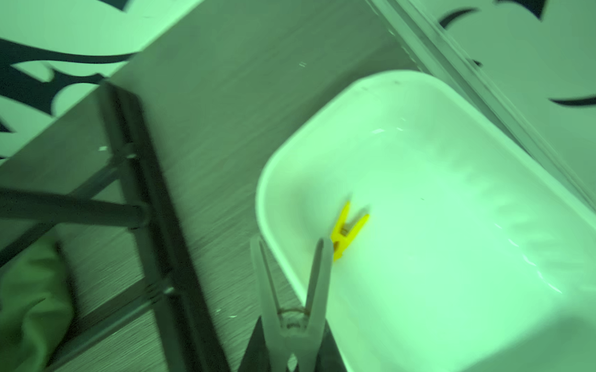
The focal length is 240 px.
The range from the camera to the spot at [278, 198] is 20.6 cm.
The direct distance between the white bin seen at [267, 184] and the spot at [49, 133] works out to 43.5 cm.
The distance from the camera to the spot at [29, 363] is 25.1 cm.
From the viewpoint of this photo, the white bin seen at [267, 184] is 18.7 cm away.
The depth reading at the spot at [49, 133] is 38.9 cm.
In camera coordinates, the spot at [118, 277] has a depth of 28.9 cm.
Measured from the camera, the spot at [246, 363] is 6.1 cm away.
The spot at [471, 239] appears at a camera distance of 19.2 cm.
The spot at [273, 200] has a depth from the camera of 19.8 cm.
